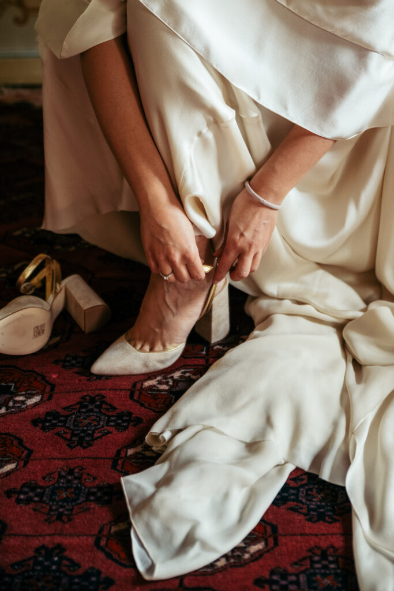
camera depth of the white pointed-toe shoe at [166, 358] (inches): 51.1
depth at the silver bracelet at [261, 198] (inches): 46.9
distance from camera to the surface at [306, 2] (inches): 44.9
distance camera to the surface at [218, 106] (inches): 45.5
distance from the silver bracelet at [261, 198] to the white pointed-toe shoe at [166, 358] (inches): 11.2
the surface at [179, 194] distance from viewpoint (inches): 47.2
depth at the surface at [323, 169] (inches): 50.6
